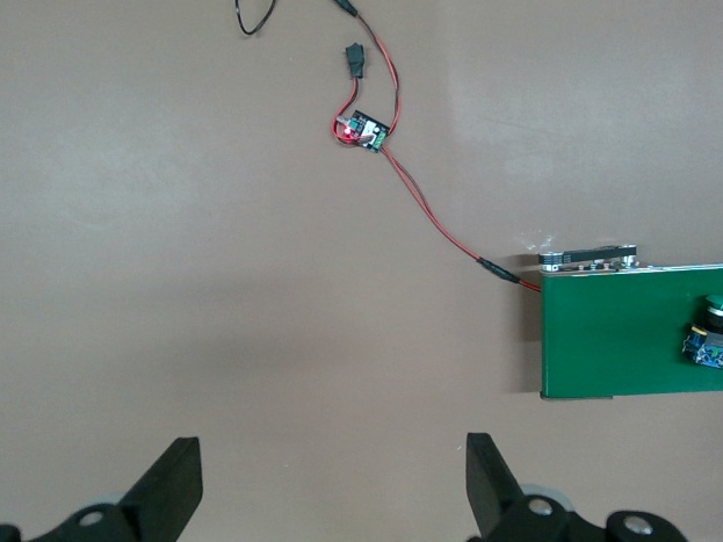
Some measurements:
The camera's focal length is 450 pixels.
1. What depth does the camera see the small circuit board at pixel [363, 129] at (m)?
around 0.557 m
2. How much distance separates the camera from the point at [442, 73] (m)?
around 0.550 m
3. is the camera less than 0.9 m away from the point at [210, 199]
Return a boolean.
true
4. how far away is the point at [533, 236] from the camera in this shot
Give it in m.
around 0.574 m
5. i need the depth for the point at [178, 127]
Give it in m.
around 0.580 m
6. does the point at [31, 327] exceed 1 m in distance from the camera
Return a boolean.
false
